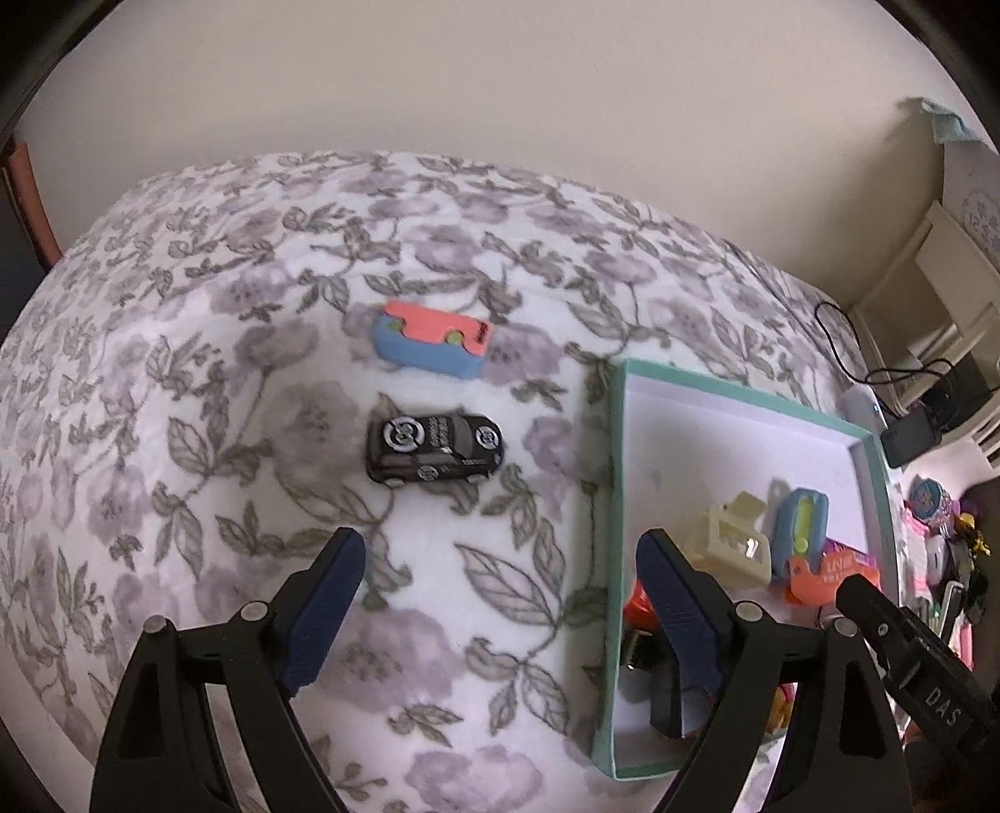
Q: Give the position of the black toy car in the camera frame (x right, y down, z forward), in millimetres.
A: [-30, 9, 184]
